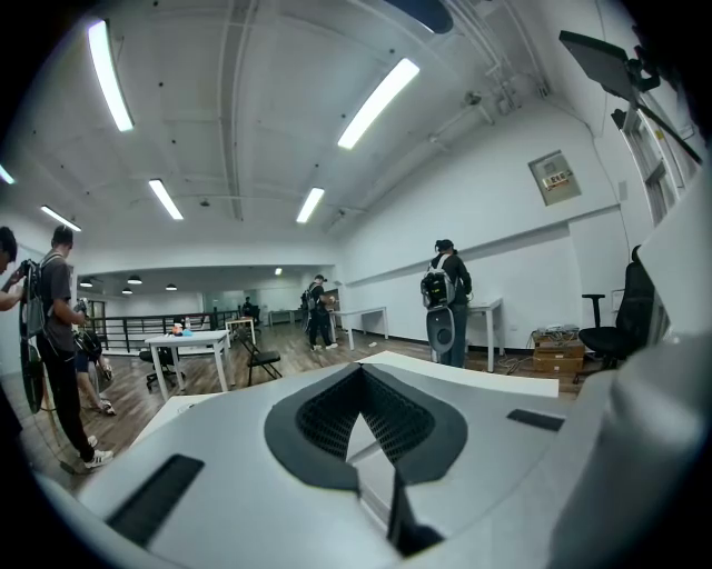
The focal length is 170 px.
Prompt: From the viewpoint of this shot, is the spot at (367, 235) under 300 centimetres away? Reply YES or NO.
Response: NO

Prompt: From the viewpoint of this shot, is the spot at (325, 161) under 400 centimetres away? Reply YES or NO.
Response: YES

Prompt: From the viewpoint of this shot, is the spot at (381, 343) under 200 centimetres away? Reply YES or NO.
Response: NO

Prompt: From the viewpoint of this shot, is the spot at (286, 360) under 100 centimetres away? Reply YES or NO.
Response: NO

